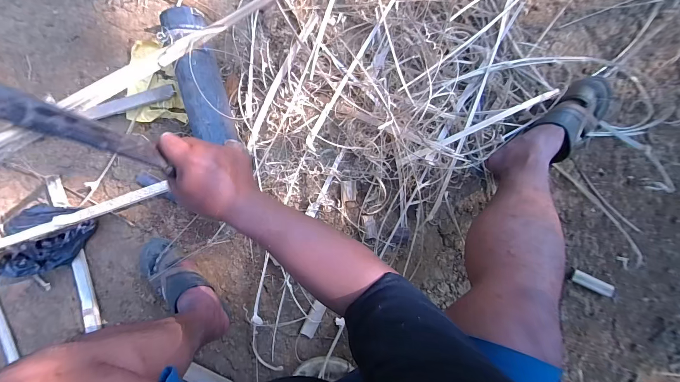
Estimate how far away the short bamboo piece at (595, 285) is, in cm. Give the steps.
Opposite edges: (572, 274), (614, 293)
Actual size ≈ 11.1 cm
Size in pixels = √((614 - 572)² + (293 - 274)²) = 46 px
Focal length ≈ 290 px
Distance from the camera = focal length × actual size / size in pixels = 290 × 11.1 / 46 = 70.0 cm
